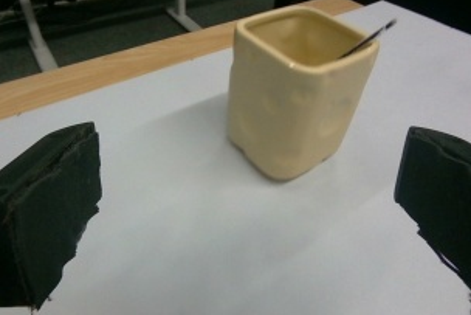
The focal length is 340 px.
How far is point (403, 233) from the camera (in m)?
0.25
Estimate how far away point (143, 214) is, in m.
0.25
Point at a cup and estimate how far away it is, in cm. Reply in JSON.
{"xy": [295, 86], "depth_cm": 21.2}
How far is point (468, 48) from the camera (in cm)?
47.1
